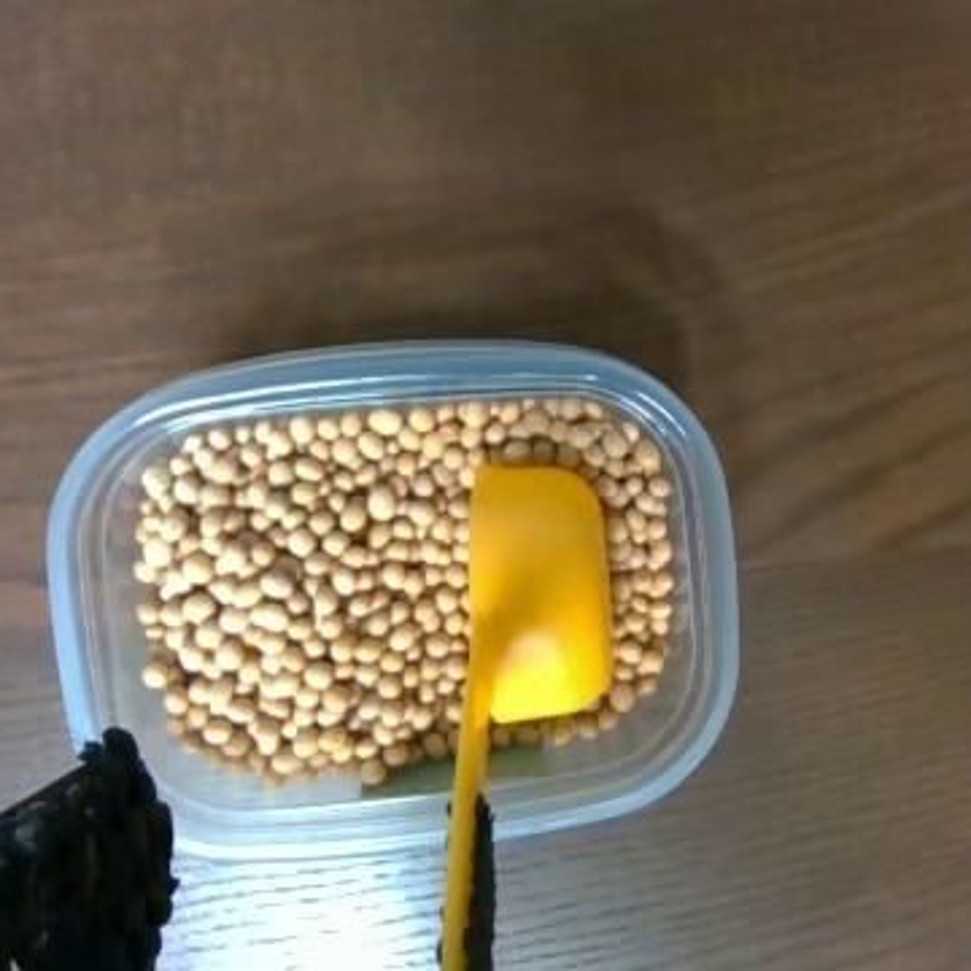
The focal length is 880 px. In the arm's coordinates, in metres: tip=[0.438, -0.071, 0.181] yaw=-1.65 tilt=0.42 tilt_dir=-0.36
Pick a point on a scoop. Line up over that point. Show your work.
Scoop: pixel (538, 538)
Where the gripper would land: (511, 617)
Error right in the image ≈ 0.007 m
Error up in the image ≈ 0.019 m
Image right, in the arm's axes = (cos(yaw), sin(yaw)) = (cos(-1.65), sin(-1.65)) = (-0.079, -0.997)
Image up, in the arm's axes = (-sin(yaw), cos(yaw)) = (0.997, -0.079)
Move = error right · image right + error up · image up = 0.007 · (-0.079, -0.997) + 0.019 · (0.997, -0.079) = (0.018, -0.008) m
Goal = tip + move = (0.438, -0.071) + (0.018, -0.008) = (0.456, -0.079) m
Length of the move = √(0.018² + (-0.008)²) = 0.01970 m
Lined up before the move (within 0.02 m)? 0.01970 < 0.02, so yes
